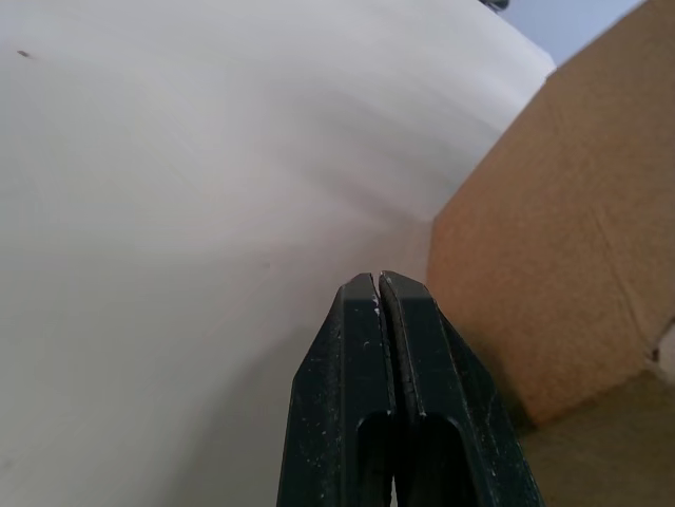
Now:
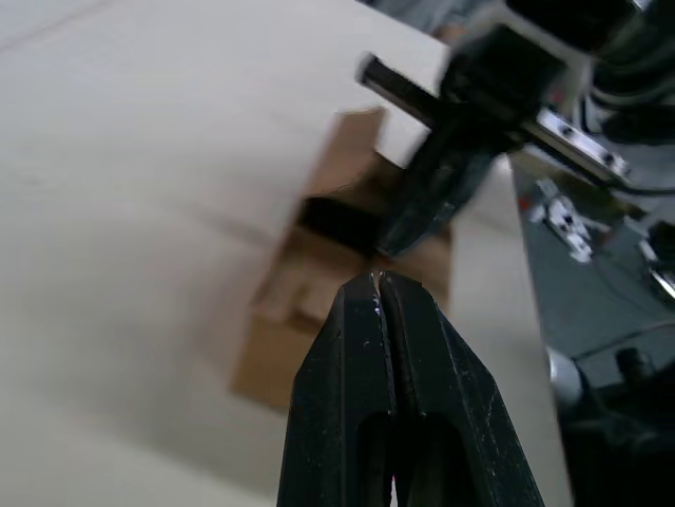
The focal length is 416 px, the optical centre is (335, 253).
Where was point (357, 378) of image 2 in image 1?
on the gripper
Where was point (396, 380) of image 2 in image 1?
on the gripper
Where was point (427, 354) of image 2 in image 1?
on the gripper
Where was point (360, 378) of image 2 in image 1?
on the gripper
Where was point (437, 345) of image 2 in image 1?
on the gripper
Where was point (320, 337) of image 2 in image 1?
on the gripper
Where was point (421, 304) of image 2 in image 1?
on the gripper
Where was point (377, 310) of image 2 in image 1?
on the gripper
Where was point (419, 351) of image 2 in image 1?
on the gripper
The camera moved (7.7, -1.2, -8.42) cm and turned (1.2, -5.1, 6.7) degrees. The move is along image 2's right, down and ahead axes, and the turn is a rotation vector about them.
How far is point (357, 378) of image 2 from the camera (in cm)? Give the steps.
Match in image 1: it moves with the camera, so can't triangulate
Estimated depth ≈ 6.1 cm
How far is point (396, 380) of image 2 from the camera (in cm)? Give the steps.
Match in image 1: it moves with the camera, so can't triangulate
Estimated depth ≈ 6.4 cm
